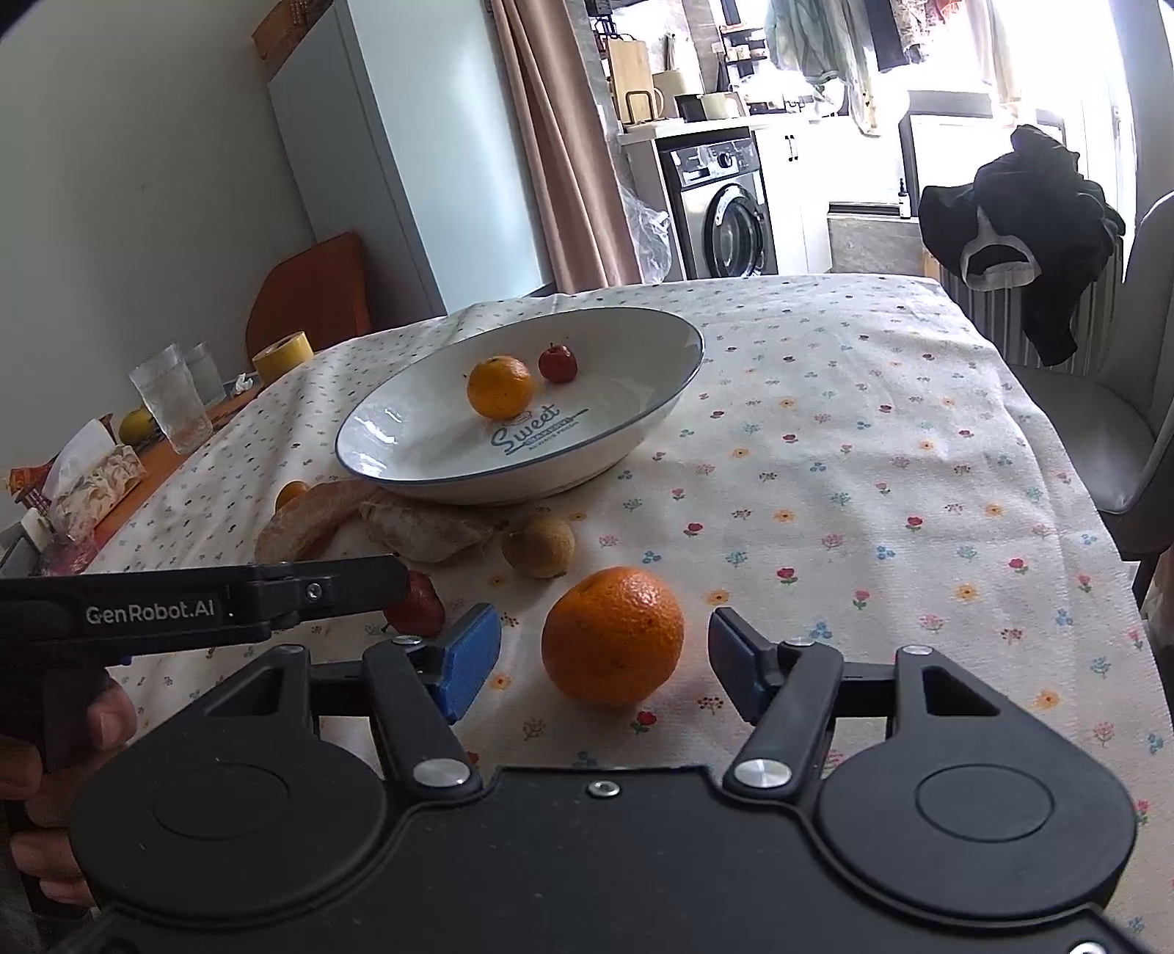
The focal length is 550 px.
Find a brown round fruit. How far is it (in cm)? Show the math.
Location: (540, 544)
Opposite edges: (505, 559), (574, 536)
Span in pixels = √((574 - 505)² + (559 - 536)²) = 73 px
True span ≈ 2.8 cm
Distance = focal length · true span / span in pixels = 550 · 2.8 / 73 = 21.1 cm
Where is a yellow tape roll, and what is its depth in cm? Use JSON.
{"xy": [282, 354], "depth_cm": 58.7}
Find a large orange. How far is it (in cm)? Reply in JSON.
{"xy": [613, 635], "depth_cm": 13.5}
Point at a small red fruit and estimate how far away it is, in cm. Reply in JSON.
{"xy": [557, 362], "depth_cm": 34.0}
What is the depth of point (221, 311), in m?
1.134
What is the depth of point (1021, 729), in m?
0.053
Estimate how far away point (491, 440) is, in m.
0.304
